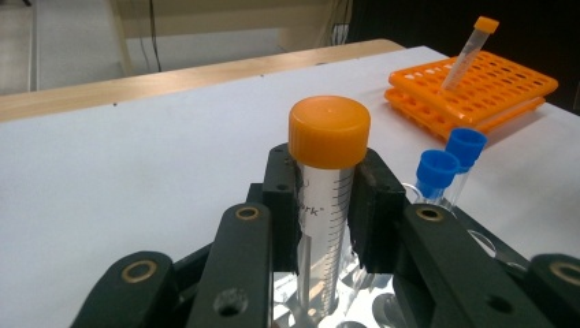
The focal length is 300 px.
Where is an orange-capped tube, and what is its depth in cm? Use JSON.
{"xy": [328, 118], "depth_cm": 8.6}
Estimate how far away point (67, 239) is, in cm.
21.4
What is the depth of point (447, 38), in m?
1.168
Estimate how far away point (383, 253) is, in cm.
8.3
